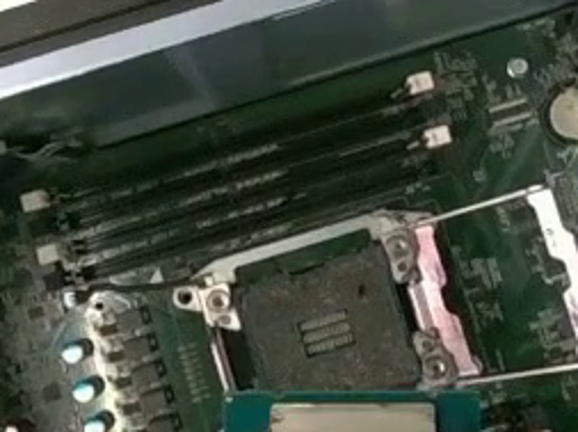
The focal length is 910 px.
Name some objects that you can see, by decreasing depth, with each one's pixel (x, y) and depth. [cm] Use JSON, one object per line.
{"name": "black RAM slot", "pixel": [170, 177], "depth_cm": 34.4}
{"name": "black RAM slot", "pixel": [282, 172], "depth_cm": 34.3}
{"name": "black RAM slot", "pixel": [375, 186], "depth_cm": 34.1}

